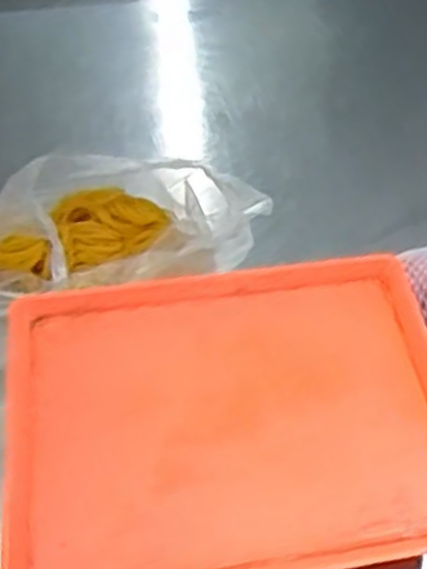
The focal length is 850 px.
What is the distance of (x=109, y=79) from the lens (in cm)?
100.3

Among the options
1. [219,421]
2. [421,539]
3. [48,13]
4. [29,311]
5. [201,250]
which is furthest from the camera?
[48,13]

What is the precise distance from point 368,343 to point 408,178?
0.353 meters

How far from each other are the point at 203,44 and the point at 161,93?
0.140m

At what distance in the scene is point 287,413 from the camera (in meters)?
0.580

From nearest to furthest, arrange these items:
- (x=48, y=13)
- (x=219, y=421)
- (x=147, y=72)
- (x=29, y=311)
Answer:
(x=219, y=421) < (x=29, y=311) < (x=147, y=72) < (x=48, y=13)

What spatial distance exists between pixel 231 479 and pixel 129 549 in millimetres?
75

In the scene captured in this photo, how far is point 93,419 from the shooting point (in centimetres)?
59.3

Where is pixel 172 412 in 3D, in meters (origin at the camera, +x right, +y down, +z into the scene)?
(-0.028, 0.087, 0.592)

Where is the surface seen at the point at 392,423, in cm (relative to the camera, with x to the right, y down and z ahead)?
(12.2, 9.4, 57.7)

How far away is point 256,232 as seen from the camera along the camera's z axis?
862 mm

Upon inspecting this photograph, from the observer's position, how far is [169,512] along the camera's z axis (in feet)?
1.775

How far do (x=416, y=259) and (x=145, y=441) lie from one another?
0.956ft

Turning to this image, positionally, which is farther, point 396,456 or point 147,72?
point 147,72

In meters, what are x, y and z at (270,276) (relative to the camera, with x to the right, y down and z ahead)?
(0.044, -0.006, 0.658)

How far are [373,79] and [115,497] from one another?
0.674 m

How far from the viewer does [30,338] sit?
630 millimetres

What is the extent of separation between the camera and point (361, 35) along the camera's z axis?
3.570ft

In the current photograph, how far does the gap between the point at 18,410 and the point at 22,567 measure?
111mm

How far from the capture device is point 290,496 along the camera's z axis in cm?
54.3

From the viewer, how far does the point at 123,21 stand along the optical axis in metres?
1.126

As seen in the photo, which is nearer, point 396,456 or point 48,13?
point 396,456

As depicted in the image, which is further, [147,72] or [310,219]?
[147,72]
